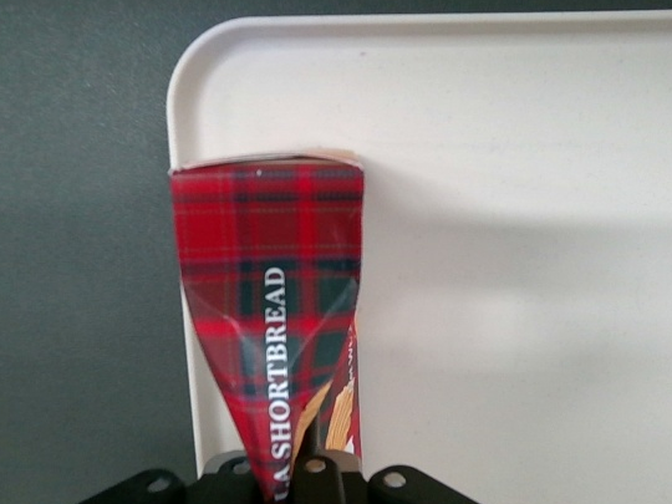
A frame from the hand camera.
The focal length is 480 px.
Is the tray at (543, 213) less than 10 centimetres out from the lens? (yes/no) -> no
